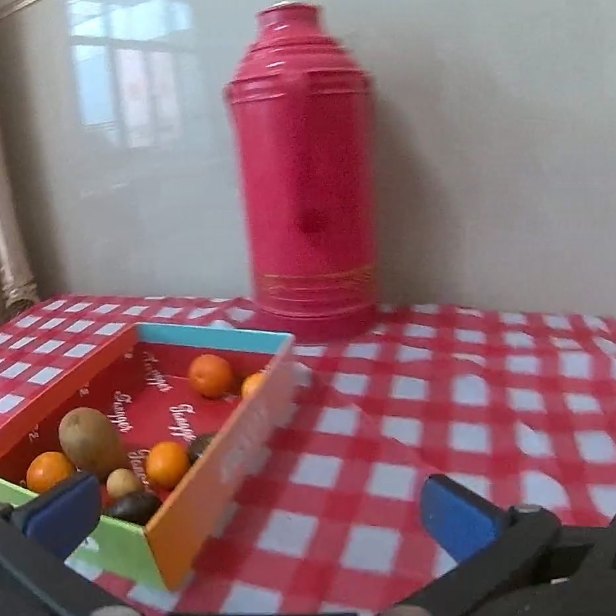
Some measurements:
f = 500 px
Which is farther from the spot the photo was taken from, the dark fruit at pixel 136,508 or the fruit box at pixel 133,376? the fruit box
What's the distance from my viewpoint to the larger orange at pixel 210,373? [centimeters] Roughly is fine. 43 cm
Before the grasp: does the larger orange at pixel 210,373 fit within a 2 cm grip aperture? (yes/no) no
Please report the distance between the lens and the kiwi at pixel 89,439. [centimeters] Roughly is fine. 33 cm
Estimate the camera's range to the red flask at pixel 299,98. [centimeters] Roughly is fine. 38 cm
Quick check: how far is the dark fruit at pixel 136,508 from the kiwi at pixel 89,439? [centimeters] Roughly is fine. 7 cm
